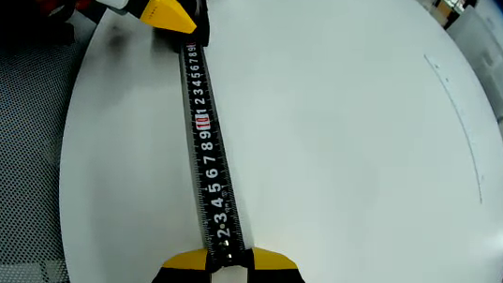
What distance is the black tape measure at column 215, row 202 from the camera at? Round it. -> Around 12 centimetres.
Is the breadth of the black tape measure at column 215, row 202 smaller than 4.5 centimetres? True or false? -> True.
